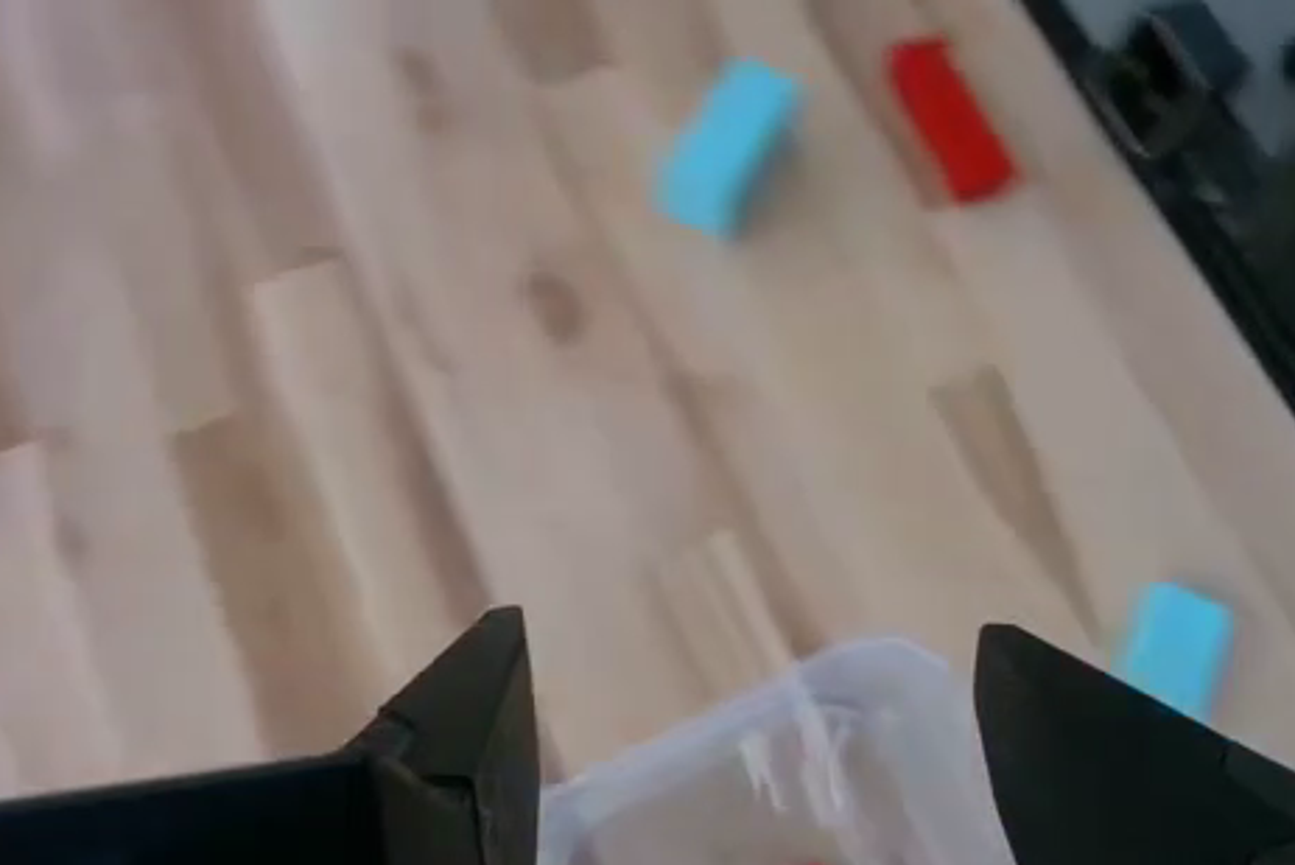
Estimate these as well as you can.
(1) Trimming the picture from its right side, which would disappear sooner: the red block located at (935, 96) or the teal block located at (725, 149)?
Solution: The red block.
(2) In which direction, leftward or rightward from the camera, would a sideways sweep of the red block located at (935, 96) bring it into contact with the teal block located at (725, 149)?
Solution: Leftward.
